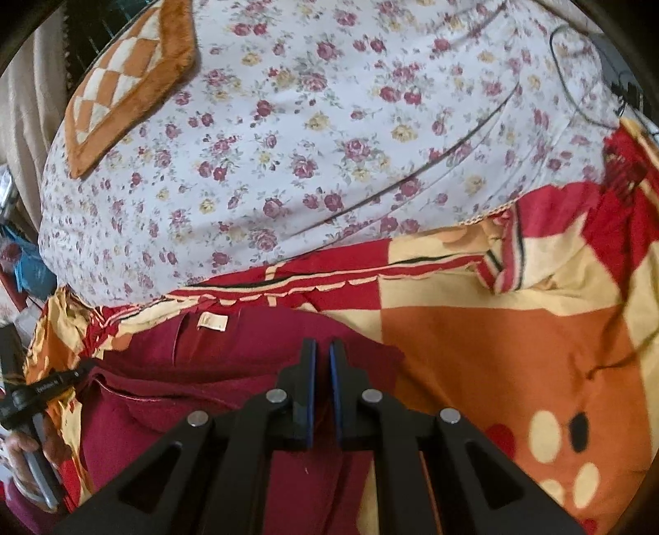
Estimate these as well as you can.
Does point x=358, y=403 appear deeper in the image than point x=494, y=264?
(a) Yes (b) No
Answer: b
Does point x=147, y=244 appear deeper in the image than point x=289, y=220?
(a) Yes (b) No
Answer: a
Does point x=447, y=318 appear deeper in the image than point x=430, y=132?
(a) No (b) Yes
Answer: a
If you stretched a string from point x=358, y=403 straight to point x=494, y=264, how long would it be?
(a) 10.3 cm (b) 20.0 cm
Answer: b
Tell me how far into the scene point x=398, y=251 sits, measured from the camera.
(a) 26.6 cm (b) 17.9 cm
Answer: a
